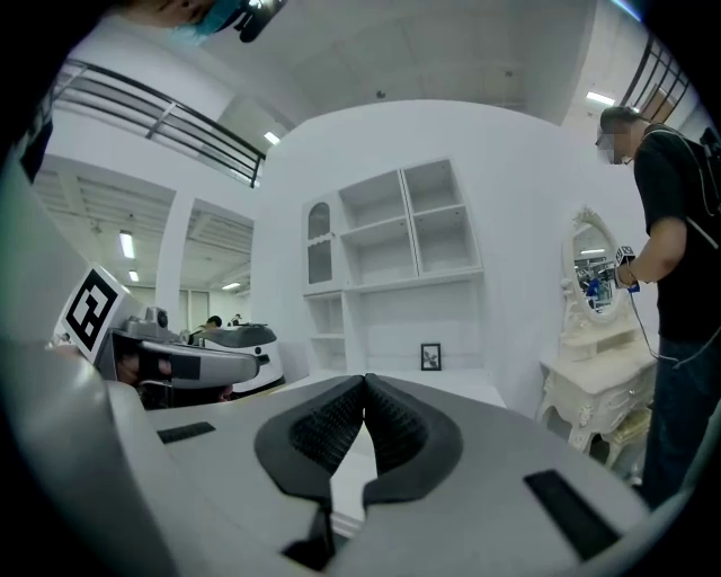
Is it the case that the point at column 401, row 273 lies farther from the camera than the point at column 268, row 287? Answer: no
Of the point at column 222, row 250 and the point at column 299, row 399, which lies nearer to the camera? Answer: The point at column 299, row 399.
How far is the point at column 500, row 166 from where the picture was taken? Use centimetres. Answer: 84.5 cm from the camera.
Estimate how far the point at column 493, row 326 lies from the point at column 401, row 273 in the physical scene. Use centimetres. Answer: About 61.8 cm.
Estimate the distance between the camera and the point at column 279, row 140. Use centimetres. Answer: I'd say 205.0 cm.
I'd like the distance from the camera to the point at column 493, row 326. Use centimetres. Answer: It's about 65.1 cm away.
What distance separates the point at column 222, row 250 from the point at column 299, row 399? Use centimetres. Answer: Roughly 410.9 cm.
